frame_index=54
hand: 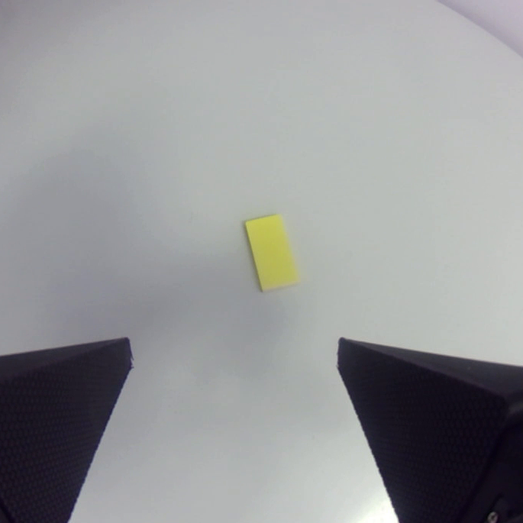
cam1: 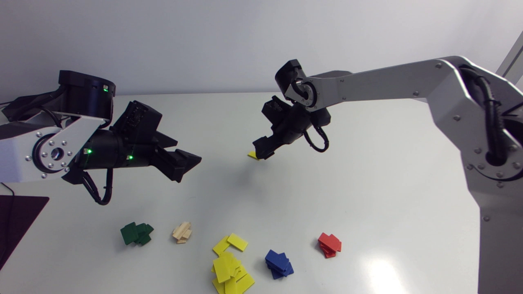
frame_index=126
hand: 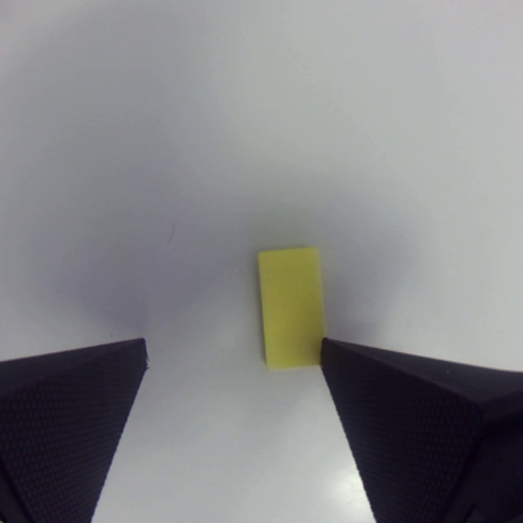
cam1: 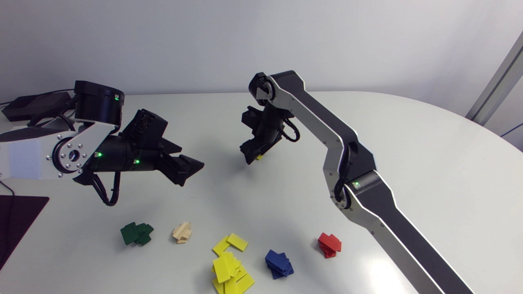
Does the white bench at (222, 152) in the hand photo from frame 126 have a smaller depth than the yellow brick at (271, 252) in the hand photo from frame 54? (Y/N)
Y

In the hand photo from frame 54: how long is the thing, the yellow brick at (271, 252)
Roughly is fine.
4 cm

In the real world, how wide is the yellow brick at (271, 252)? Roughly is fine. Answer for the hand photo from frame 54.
2 cm

